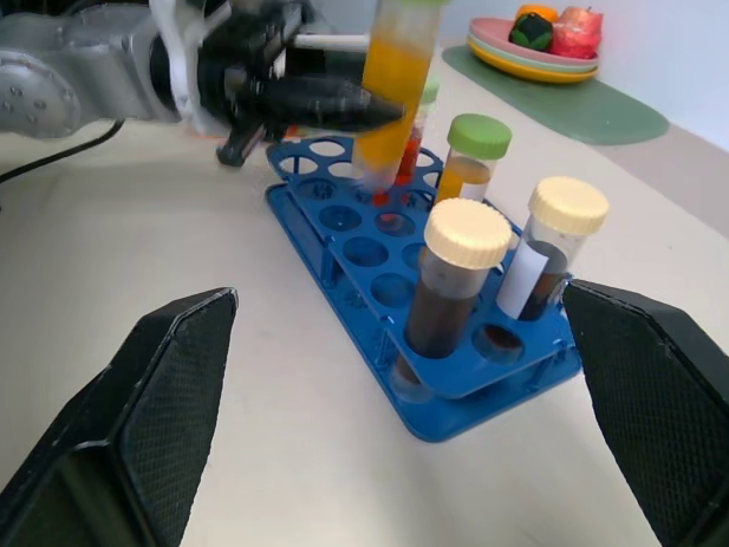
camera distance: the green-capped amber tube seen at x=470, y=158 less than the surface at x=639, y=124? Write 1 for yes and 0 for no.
1
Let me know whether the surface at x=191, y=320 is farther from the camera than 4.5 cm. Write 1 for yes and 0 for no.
1
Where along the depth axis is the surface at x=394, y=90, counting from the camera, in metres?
0.232 m from the camera.
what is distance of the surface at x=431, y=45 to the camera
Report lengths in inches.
Maybe 8.7 in.
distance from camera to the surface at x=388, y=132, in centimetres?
About 25.4 cm from the camera.
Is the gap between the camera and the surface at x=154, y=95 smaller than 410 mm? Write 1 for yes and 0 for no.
1
